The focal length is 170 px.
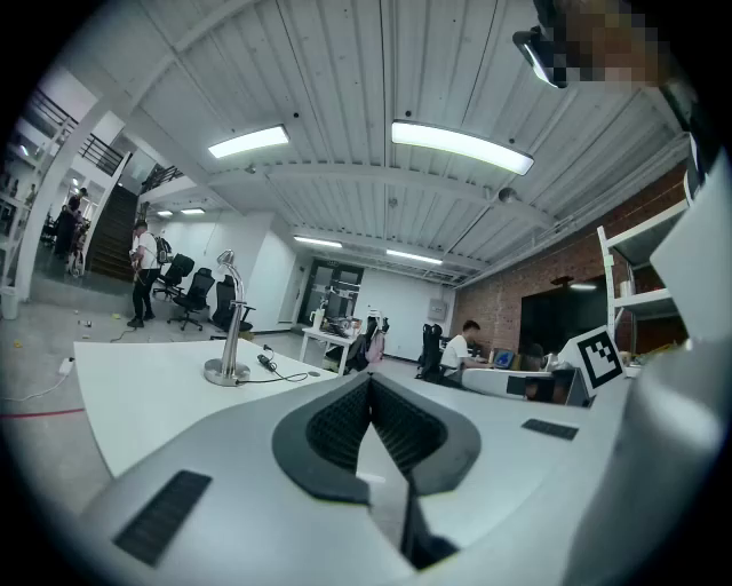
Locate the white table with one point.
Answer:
(138, 401)

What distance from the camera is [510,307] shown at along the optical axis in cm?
246.5

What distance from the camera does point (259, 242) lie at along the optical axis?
129.75 inches

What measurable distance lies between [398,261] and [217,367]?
437.7 centimetres

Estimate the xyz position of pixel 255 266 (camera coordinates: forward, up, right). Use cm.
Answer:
(323.4, 48.4, -233.6)

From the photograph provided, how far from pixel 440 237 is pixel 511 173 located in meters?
1.874

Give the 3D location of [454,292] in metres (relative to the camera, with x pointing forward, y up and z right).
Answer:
(4.729, -0.095, 2.555)

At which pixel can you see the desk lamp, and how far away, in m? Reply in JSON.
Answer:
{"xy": [230, 354], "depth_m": 0.425}

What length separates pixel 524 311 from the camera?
2036 mm

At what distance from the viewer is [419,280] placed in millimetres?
4822

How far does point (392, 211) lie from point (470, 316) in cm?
299.8

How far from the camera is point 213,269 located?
323.0 centimetres

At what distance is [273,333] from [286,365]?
4.163 meters

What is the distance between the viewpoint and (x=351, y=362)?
2.117m

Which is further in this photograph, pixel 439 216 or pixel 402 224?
pixel 402 224

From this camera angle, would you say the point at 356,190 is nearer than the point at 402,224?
Yes

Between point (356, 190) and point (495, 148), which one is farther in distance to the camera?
point (356, 190)

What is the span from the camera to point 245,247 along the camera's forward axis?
328.9 centimetres

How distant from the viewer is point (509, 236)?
2.463 metres

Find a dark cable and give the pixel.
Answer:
[271,363]
